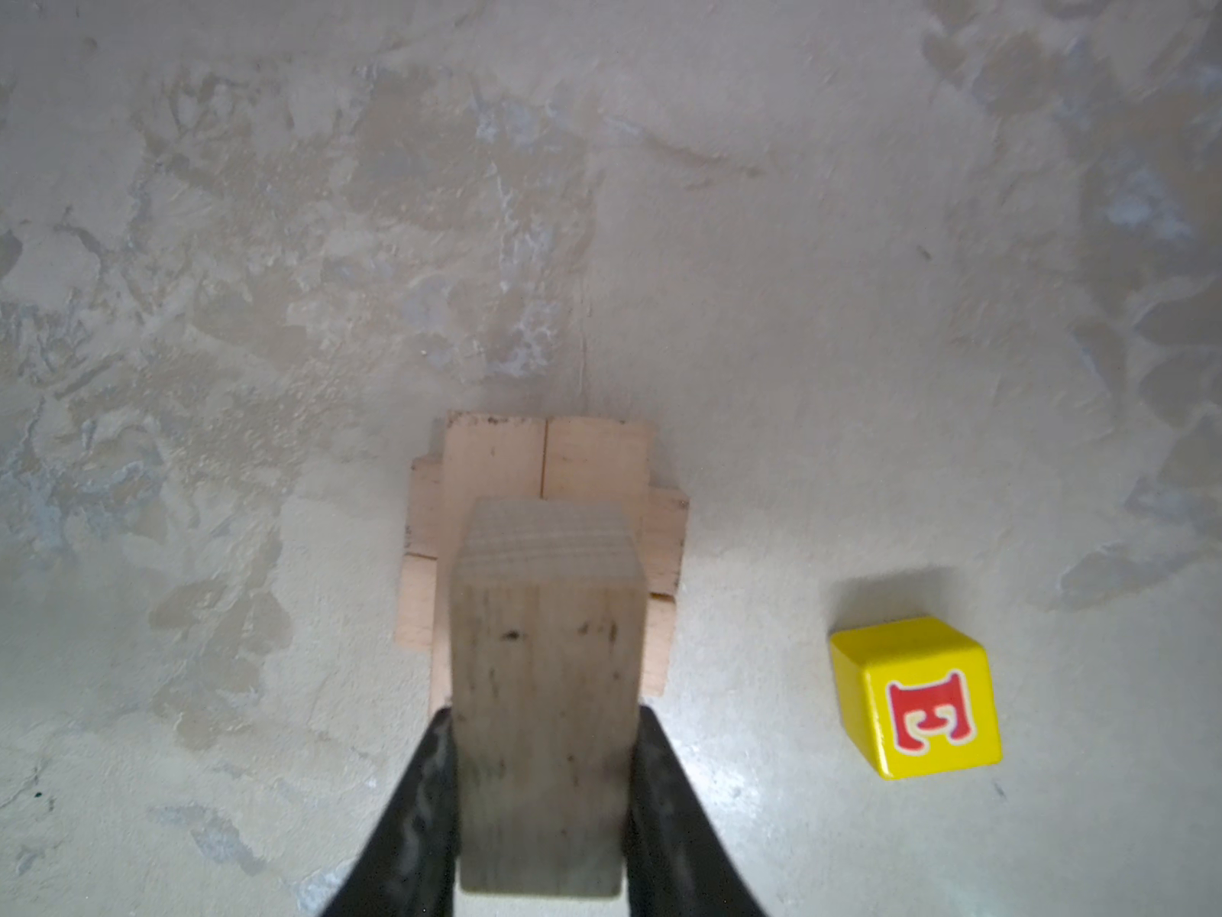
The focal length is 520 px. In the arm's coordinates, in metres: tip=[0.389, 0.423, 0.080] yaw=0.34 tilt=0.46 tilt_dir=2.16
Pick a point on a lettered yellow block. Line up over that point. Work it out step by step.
Lettered yellow block: at (913, 679)
Spot straight below the gripper: (535, 746)
Offset right in the picture ~ 0.088 m
Offset up in the picture ~ -0.004 m
Picture right, in the arm's axes = (cos(yaw), sin(yaw)) = (cos(0.34), sin(0.34)) = (0.943, 0.333)
Picture up, in the arm's axes = (-sin(yaw), cos(yaw)) = (-0.333, 0.943)
Move = offset right * picture right + offset up * picture up = 0.088 * (0.943, 0.333) + (-0.004) * (-0.333, 0.943) = (0.084, 0.026) m
New position = tip + move = (0.389, 0.423) + (0.084, 0.026) = (0.473, 0.449) m
Distance to move = sqrt(0.084**2 + 0.026**2) = 0.088 m
Lined up already (within 0.02 m)? 0.088 >= 0.02, so no
